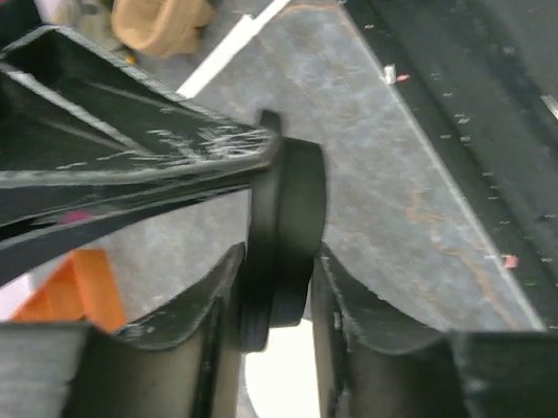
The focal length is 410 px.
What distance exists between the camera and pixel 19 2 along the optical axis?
4.65 inches

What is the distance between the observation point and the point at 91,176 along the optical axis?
4.18 inches

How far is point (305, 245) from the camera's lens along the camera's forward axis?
12.6cm

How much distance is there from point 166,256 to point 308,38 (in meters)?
0.31

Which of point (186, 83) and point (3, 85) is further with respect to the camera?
point (186, 83)

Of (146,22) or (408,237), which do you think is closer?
(408,237)

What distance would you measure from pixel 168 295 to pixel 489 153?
1.287 ft

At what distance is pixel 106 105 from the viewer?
127 millimetres

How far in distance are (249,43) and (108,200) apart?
0.39 metres

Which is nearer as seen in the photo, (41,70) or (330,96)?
(41,70)

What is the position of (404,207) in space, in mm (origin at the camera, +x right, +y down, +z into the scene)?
(106, -1, 344)

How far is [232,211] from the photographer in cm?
45.8

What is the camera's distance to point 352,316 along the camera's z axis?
82mm

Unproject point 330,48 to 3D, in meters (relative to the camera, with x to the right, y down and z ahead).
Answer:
(0.050, -0.156, 0.394)

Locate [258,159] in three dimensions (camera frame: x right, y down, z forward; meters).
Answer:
(-0.006, -0.015, 0.121)

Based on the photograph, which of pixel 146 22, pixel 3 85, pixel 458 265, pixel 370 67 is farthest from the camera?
pixel 146 22

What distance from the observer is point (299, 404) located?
0.955ft

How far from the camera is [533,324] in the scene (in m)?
0.29

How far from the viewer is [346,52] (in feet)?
1.26

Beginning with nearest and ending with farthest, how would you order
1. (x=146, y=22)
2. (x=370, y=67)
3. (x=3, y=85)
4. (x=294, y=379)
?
1. (x=3, y=85)
2. (x=294, y=379)
3. (x=370, y=67)
4. (x=146, y=22)

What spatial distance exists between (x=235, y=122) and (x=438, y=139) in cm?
25.2

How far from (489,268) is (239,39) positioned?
0.35m

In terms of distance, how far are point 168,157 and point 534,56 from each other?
29.4 centimetres
